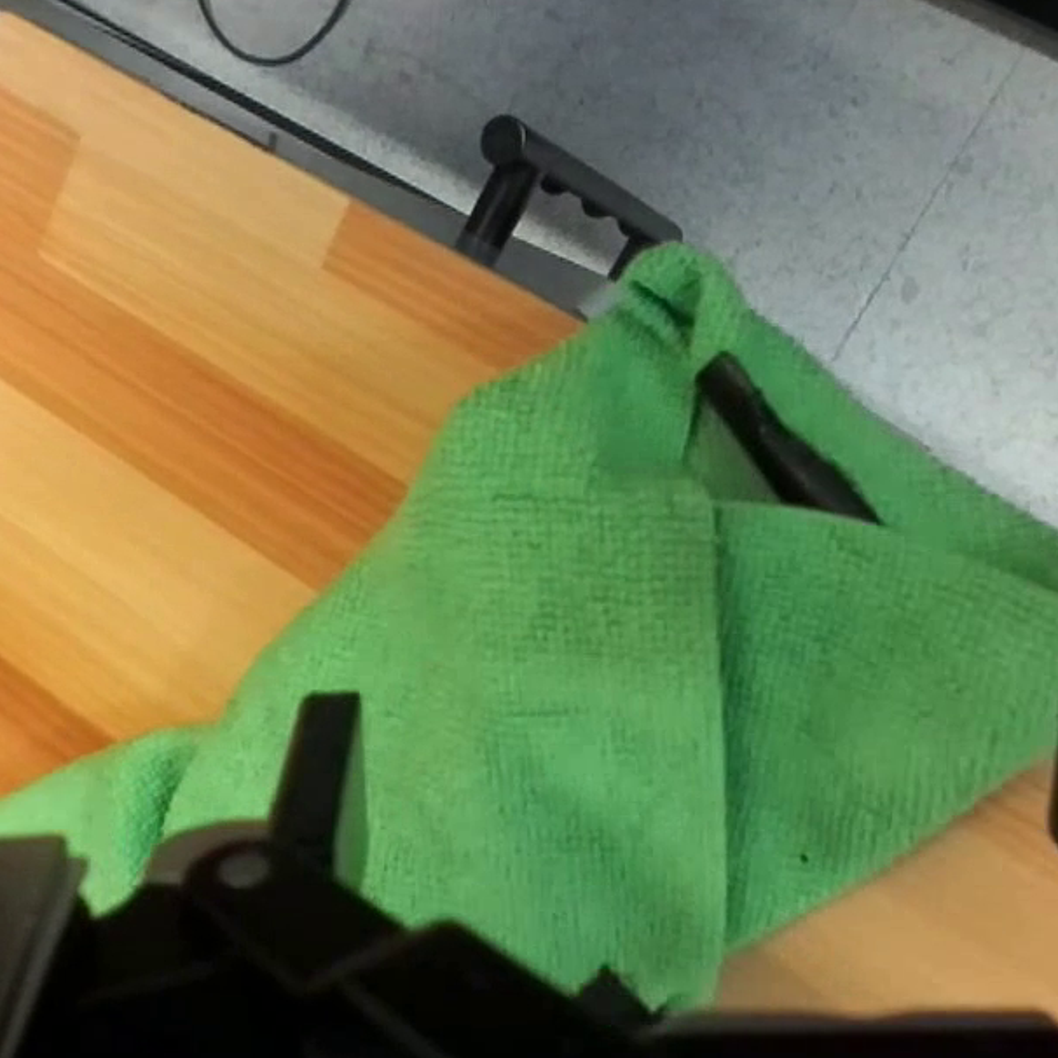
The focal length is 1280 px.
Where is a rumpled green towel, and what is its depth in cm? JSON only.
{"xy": [549, 664], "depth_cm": 23.3}
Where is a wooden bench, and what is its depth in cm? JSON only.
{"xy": [135, 435], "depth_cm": 29.2}
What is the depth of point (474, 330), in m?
0.257
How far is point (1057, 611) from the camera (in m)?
0.213
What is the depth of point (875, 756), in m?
0.230
